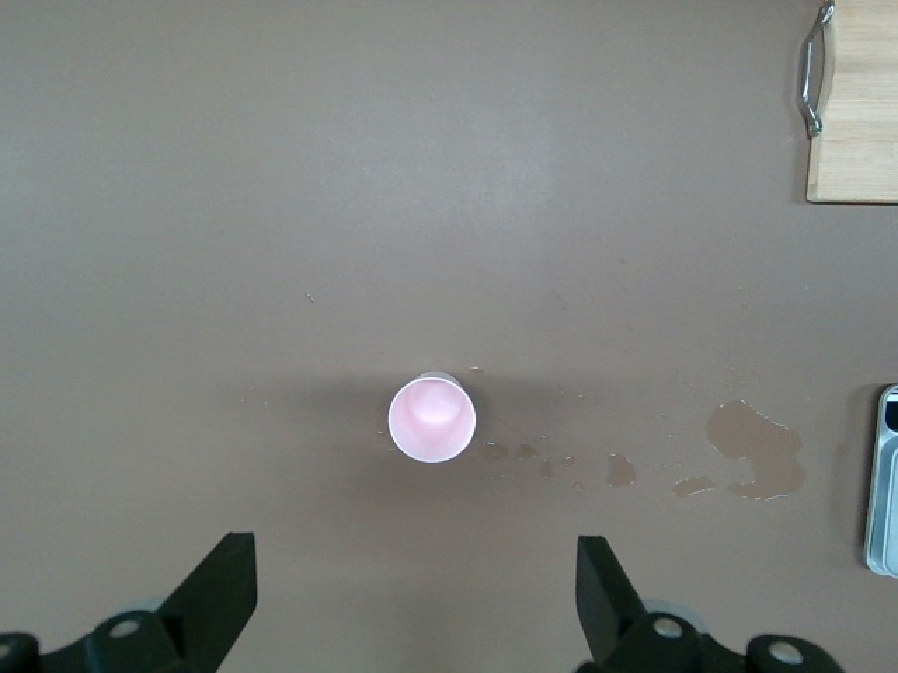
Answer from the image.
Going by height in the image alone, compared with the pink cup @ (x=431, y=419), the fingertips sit lower.
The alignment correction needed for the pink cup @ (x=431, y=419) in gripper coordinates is 1 cm left and 5 cm down.
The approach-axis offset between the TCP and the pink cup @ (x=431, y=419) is 38 cm.
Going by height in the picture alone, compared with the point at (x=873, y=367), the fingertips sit lower.
